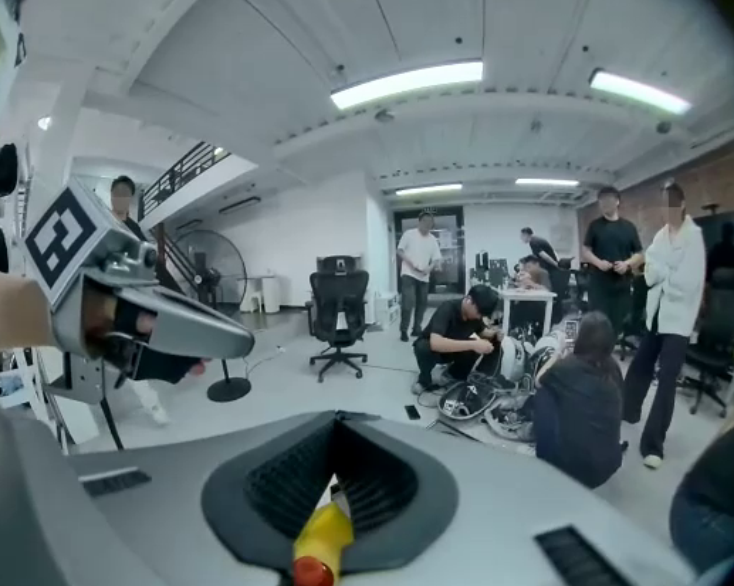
What is the distance between pixel (182, 144) and pixel (411, 237), measured point to point?
a: 45.14 m
b: 6.80 m
c: 12.78 m
d: 24.02 m
Answer: b
Pixel (411, 237) and pixel (165, 395): which one is nearer to the camera?
a: pixel (165, 395)
b: pixel (411, 237)
Answer: a
depth check: pixel (516, 397) beyond pixel (415, 397)?
a: Yes
b: No
Answer: b
What's the range from the camera to pixel (447, 243)?
a: 5.74 m
b: 2.96 m
Answer: a
How far is pixel (182, 144) from where the picture was taken?
a: 0.95 m
b: 1.96 m
c: 4.01 m
d: 0.47 m
Answer: c
I'd like the distance from the camera to pixel (269, 237).
a: 6.30 m
b: 4.23 m
Answer: b
